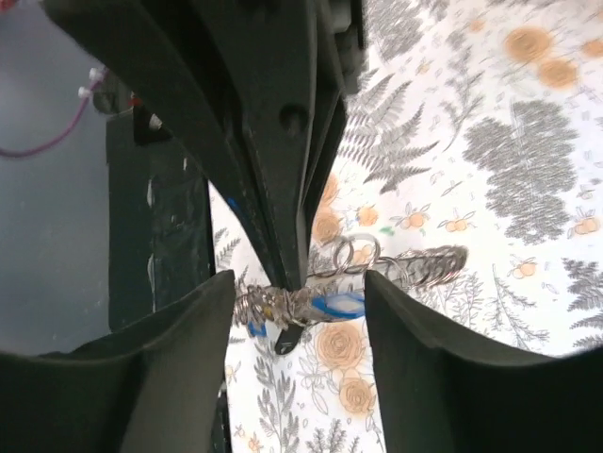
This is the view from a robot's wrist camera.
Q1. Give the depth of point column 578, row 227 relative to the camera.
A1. 11.5 inches

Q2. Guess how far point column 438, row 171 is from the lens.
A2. 13.1 inches

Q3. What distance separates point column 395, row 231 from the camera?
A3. 13.0 inches

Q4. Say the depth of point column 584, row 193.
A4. 11.7 inches

